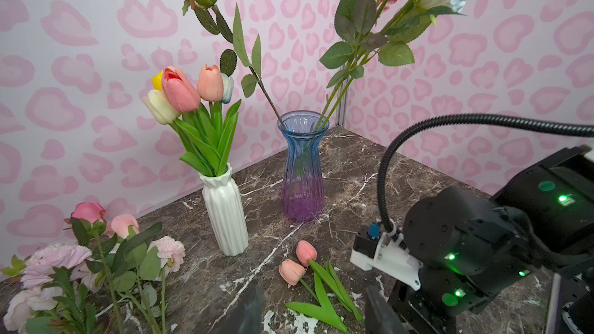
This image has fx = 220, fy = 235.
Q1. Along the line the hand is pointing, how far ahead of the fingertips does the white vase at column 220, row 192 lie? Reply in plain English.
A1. 0.251 meters forward.

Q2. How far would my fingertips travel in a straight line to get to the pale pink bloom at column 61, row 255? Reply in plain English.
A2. Around 0.441 meters to the pale pink bloom at column 61, row 255.

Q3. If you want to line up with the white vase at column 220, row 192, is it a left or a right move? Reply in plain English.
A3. For the white vase at column 220, row 192, it's left.

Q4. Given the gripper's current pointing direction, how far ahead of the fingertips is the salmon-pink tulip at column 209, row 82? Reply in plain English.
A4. Still 0.246 meters.

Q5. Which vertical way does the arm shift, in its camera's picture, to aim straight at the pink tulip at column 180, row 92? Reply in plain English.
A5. Should be up.

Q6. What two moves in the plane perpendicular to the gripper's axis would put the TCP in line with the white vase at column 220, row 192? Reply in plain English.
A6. To line the gripper up with the white vase at column 220, row 192 in its own frame, it should move 0.150 meters left and 0.106 meters down.

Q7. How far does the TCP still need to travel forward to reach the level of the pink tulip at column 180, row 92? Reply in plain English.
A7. 0.196 meters or so.

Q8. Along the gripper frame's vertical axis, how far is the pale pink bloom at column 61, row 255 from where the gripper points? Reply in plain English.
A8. In the gripper frame, the vertical correction needed to align with the pale pink bloom at column 61, row 255 is 0.164 meters down.

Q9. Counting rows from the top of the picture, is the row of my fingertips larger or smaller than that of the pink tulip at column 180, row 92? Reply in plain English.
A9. The row number is larger for the fingertips.

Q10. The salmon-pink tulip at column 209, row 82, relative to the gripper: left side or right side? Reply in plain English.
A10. Confirmed: left.

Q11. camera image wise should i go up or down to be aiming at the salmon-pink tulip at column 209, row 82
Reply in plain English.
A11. It has to go up to point at the salmon-pink tulip at column 209, row 82.

